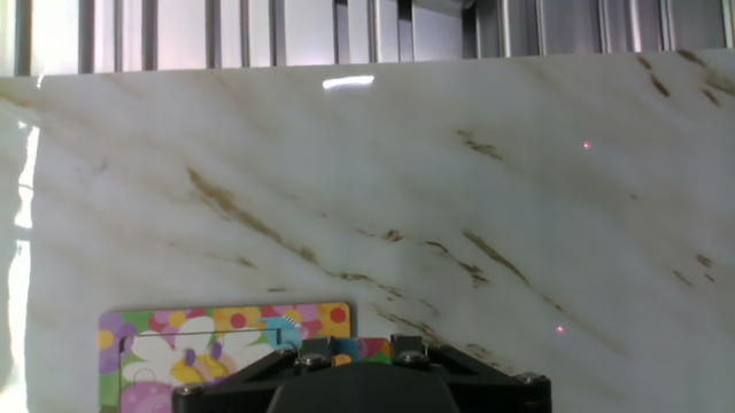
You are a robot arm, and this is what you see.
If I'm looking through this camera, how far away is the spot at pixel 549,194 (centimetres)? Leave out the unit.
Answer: 31.5
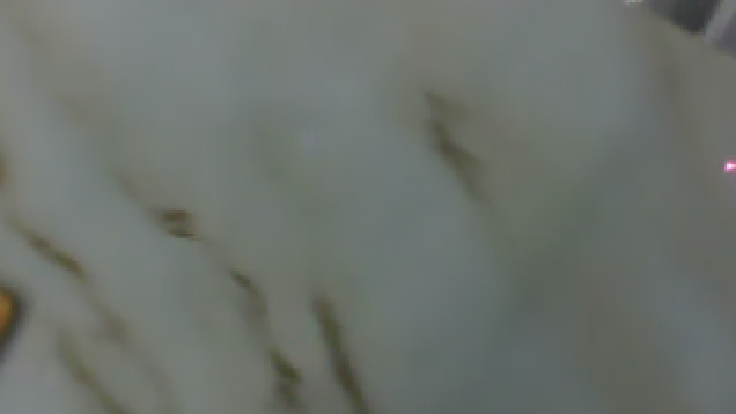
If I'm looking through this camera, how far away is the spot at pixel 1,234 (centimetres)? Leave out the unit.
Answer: 27.7
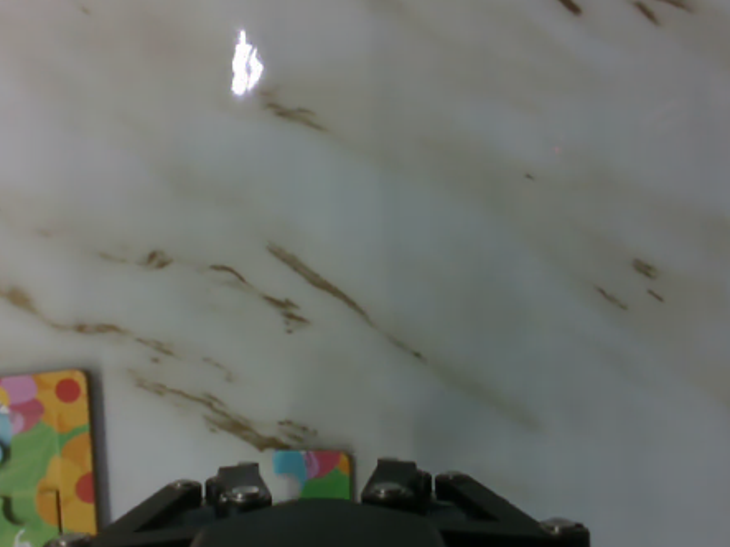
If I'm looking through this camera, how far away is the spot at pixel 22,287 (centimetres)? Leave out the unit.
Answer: 28.0
